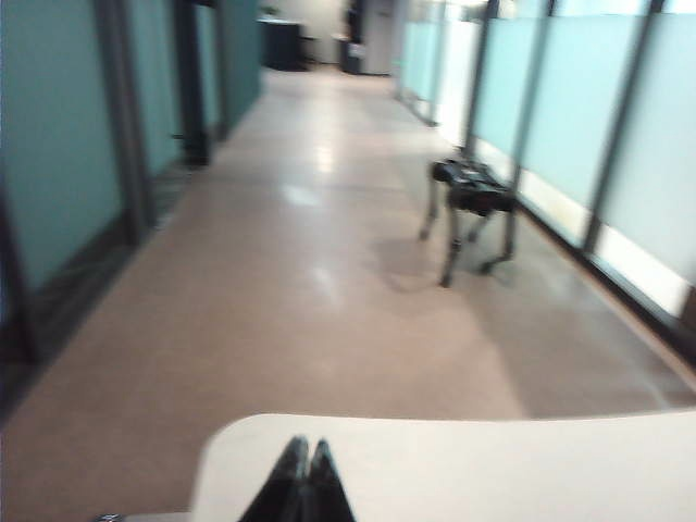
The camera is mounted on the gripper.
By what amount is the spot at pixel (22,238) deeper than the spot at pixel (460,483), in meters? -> 1.21
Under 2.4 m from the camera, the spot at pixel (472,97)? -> no
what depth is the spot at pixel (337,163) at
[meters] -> 4.28
